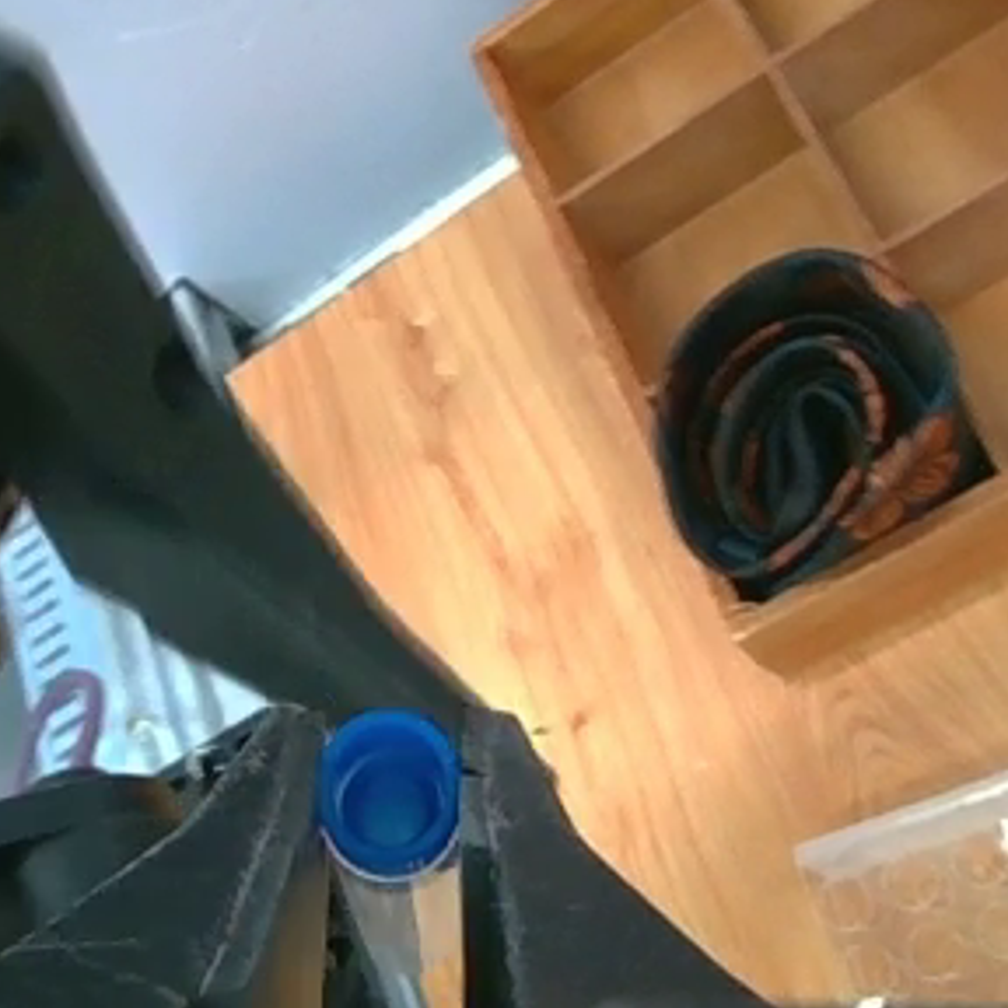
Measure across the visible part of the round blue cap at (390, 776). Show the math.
Physical span ≈ 1.4 cm
Edges: (390, 712), (390, 880)
Apparent span = 880 - 712 = 168 px
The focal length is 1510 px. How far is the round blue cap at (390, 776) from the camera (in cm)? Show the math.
Depth = focal length · physical span / apparent span = 1510 · 1.4 / 168 = 12.6 cm
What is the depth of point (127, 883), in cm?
9.7
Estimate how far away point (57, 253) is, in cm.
14.7
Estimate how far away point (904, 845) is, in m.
0.413
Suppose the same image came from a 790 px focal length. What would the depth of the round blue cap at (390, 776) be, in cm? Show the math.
Depth = focal length · physical span / apparent span = 790 · 1.4 / 168 = 6.6 cm
